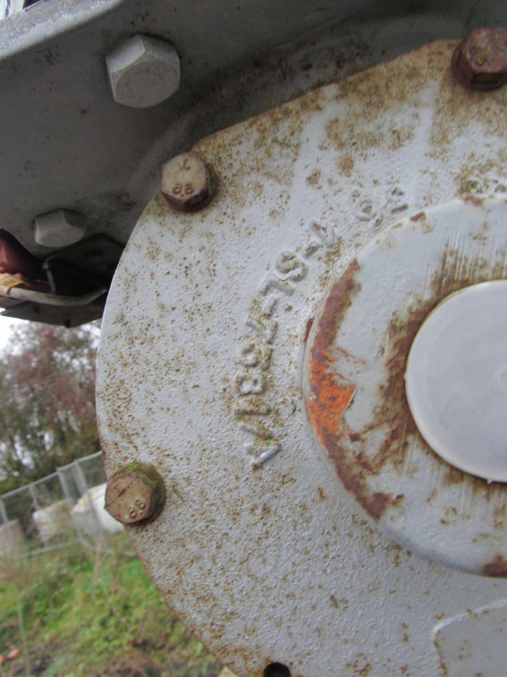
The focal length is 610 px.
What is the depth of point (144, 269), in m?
0.217
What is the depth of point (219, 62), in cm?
20.8
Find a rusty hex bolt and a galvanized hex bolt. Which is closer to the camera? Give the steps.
Rusty hex bolt: pixel (135, 494), depth ≈ 20.7 cm
Galvanized hex bolt: pixel (143, 72), depth ≈ 18.5 cm
Comparison: 18.5 < 20.7
Closer: galvanized hex bolt
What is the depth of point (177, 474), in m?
0.212
